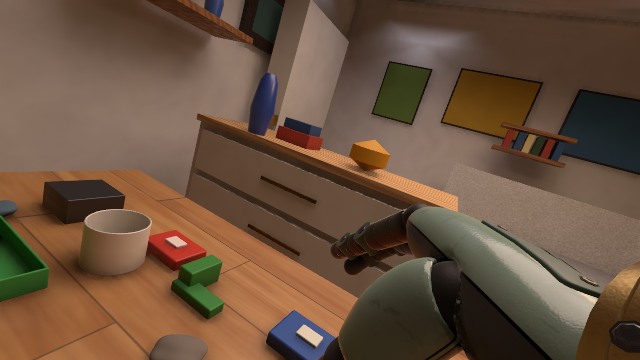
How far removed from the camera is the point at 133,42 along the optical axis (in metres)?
1.780

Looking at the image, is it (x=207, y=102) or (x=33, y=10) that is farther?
(x=207, y=102)

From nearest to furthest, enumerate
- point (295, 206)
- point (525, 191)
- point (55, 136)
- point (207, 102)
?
1. point (295, 206)
2. point (55, 136)
3. point (207, 102)
4. point (525, 191)

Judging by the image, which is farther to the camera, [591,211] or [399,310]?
[591,211]

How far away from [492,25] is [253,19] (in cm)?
277.2

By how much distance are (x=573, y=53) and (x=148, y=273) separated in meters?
4.160

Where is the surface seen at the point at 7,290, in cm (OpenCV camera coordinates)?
(-38.7, 13.7, 34.0)

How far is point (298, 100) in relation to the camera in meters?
2.800

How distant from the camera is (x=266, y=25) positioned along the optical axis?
259.2 centimetres

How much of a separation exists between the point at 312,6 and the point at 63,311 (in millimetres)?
2742

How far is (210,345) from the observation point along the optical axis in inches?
14.51

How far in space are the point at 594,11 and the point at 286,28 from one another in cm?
307.1

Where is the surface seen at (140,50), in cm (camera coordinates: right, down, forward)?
(-119.7, -86.3, 183.1)

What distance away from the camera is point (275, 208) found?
1.494 m

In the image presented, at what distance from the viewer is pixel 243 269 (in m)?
0.553

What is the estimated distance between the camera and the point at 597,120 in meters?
2.845

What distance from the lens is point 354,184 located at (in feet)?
4.211

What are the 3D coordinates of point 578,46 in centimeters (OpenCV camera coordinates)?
(273.7, -141.4, 290.8)

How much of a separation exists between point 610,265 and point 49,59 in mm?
4347

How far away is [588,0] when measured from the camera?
2621 mm

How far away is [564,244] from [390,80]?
2651 mm

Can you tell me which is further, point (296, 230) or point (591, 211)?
point (591, 211)

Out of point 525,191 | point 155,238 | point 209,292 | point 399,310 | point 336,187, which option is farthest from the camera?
point 525,191
